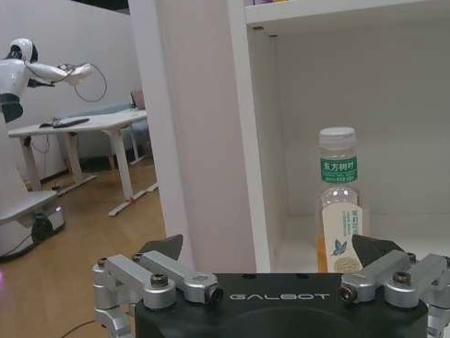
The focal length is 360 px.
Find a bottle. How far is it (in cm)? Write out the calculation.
Position in the image: (338, 212)
Edges: (317, 200), (360, 200)
Apparent size = 360 − 317 = 43 px
True size ≈ 4.6 cm
Distance = focal length × true size / apparent size = 360 × 4.6 / 43 = 38.5 cm
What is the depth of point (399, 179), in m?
0.63
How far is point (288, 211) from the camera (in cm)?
68.7
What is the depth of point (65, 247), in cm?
236.6
